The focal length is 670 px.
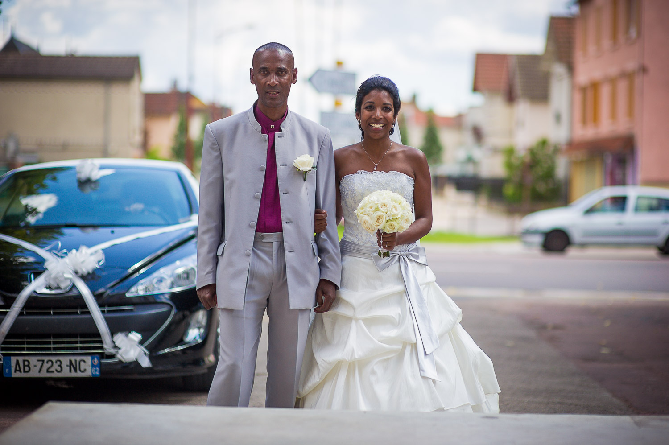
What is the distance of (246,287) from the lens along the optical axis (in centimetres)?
336

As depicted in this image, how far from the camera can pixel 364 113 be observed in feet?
12.3

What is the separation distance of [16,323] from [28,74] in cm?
2259

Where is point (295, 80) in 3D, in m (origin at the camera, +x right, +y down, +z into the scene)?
(-0.20, -0.73, 3.46)

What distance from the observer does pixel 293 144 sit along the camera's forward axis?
3.46 meters

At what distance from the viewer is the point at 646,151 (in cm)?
2492

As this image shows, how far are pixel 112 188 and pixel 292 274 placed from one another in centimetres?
276

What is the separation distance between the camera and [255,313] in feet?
11.3

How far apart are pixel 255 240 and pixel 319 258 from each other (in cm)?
61

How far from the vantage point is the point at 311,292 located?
345 centimetres

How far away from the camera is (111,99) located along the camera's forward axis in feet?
108

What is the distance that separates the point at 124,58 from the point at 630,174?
26697 mm

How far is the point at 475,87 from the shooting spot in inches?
1950

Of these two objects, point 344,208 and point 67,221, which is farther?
point 67,221

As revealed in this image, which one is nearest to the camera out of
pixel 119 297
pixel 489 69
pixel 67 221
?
pixel 119 297

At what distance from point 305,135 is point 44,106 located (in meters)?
24.5

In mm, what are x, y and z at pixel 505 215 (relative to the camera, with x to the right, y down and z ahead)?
(8048, -325, 31562)

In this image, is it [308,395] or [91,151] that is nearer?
[308,395]

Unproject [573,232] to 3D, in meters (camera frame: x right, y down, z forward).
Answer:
(6.11, 0.27, 17.12)

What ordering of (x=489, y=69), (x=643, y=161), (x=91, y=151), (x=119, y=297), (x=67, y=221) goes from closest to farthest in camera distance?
(x=119, y=297) < (x=67, y=221) < (x=643, y=161) < (x=91, y=151) < (x=489, y=69)

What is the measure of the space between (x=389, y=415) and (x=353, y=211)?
1.55 m

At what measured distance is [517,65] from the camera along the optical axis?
4209 cm
